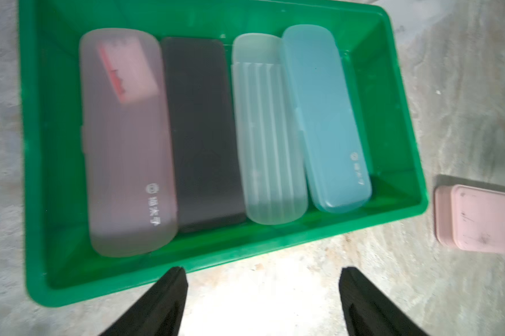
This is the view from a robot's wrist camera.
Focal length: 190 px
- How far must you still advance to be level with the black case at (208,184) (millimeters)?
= 107
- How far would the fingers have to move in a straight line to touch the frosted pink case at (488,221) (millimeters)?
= 387
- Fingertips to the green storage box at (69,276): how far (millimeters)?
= 155
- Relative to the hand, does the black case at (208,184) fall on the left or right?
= left
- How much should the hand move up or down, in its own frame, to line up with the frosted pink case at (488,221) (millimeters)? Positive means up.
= -110
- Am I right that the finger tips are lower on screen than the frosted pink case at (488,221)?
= yes
